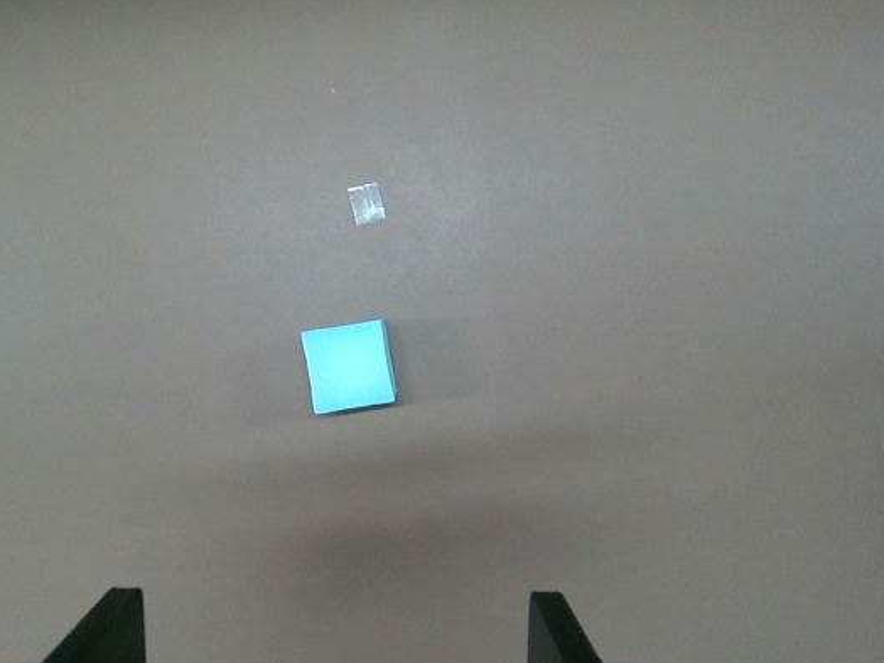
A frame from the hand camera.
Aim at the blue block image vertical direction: up
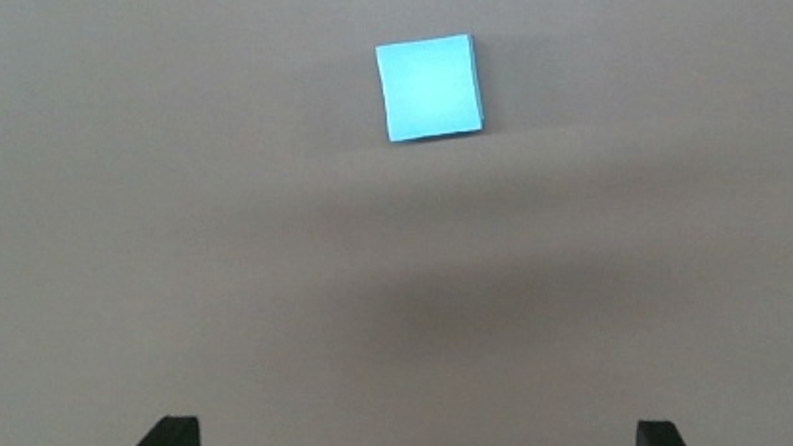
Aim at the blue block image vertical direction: up
